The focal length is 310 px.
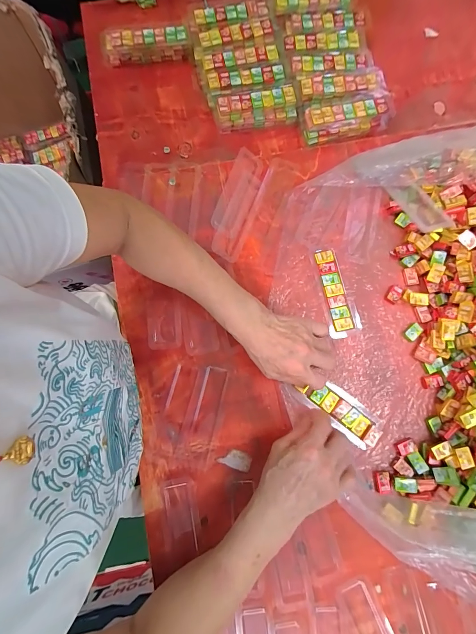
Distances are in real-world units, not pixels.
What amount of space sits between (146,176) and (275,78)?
255 mm

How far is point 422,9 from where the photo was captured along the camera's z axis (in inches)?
22.62

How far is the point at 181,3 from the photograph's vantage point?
555 mm

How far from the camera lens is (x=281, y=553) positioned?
399mm

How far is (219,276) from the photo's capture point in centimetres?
38.1

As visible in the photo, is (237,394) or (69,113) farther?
(69,113)

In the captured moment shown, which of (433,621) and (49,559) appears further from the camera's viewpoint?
(433,621)

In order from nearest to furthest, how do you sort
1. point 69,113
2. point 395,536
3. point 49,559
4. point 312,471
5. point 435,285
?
point 49,559
point 312,471
point 395,536
point 435,285
point 69,113

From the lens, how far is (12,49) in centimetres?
66.1

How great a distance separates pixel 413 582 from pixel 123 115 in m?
0.795

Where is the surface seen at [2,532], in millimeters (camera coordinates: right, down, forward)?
(-156, 143, 206)

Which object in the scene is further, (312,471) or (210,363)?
(210,363)

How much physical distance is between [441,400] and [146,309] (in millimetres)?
434

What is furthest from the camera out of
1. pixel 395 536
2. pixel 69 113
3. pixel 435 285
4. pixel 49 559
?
pixel 69 113

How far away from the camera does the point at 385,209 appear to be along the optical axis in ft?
1.592

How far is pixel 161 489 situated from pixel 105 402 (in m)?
0.177

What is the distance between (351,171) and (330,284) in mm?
168

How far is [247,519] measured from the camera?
331mm

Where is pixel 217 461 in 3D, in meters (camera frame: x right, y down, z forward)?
(-0.027, 0.193, 0.415)

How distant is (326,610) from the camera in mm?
383

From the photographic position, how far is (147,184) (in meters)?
0.497

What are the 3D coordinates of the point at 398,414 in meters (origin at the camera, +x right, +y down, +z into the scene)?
(0.222, 0.134, 0.429)

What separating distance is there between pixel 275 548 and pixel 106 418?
0.228 metres
